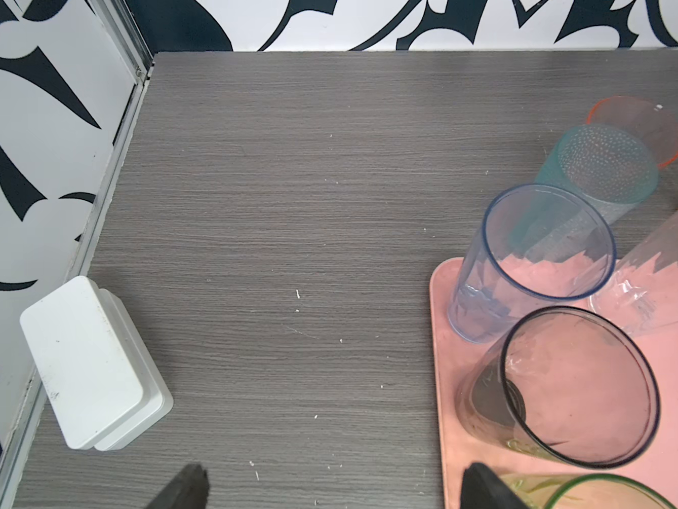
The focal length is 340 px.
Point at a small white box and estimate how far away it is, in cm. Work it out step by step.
Pixel: (108, 391)
Edge pixels: (52, 292), (130, 441)
Apparent size = sqrt((130 - 52)**2 + (441 - 292)**2) = 168 px
True size ~ 14.9 cm
Depth = focal length * true size / apparent size = 340 * 14.9 / 168 = 30.2 cm
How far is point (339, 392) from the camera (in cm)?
33.0
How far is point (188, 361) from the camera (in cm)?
34.7
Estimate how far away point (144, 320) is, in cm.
36.6
